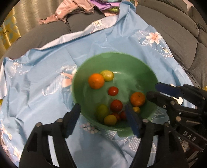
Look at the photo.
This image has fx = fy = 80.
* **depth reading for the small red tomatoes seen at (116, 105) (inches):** 7.4
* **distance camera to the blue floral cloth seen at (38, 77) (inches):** 10.4
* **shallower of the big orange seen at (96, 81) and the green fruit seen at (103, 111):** green fruit
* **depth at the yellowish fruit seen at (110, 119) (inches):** 6.1
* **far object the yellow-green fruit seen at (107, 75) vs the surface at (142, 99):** yellow-green fruit seen at (107, 75)
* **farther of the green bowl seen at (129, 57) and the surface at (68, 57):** surface at (68, 57)
